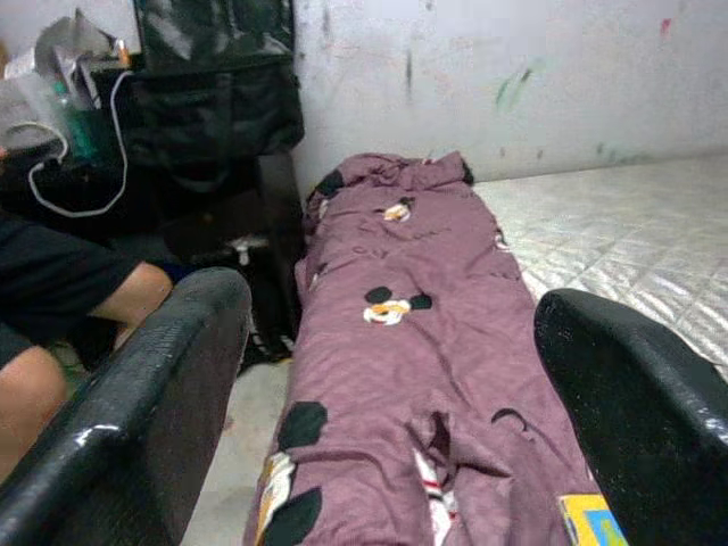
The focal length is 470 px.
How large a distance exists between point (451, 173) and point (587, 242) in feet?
1.607

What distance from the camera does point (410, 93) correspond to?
1411 millimetres

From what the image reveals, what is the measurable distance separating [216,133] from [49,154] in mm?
501

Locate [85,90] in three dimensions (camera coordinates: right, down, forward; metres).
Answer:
(-0.738, -0.476, 1.211)

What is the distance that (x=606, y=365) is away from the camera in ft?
0.248

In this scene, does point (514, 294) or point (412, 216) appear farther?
point (412, 216)

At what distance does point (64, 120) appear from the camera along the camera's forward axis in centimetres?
122.1

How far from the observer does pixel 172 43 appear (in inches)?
51.53

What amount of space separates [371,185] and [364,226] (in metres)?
0.273

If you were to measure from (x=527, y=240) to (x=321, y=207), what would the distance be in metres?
0.630

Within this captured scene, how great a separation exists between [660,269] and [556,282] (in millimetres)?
199

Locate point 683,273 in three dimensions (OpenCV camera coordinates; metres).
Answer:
(0.581, 0.003, 0.848)

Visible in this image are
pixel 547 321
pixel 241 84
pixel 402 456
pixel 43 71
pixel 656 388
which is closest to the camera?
pixel 656 388

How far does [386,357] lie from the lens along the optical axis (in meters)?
0.711

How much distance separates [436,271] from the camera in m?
0.929

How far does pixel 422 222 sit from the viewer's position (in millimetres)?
1157

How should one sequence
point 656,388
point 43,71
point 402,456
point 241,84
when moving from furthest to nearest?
point 43,71 > point 241,84 > point 402,456 > point 656,388

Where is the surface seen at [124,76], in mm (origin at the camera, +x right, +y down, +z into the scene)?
(-528, -425, 1005)

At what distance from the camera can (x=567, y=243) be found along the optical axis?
1024 millimetres

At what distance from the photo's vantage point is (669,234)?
100.1 cm

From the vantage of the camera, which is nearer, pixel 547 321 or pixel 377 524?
pixel 547 321

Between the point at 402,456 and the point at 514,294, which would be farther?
the point at 514,294

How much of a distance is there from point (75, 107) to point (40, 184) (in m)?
0.279
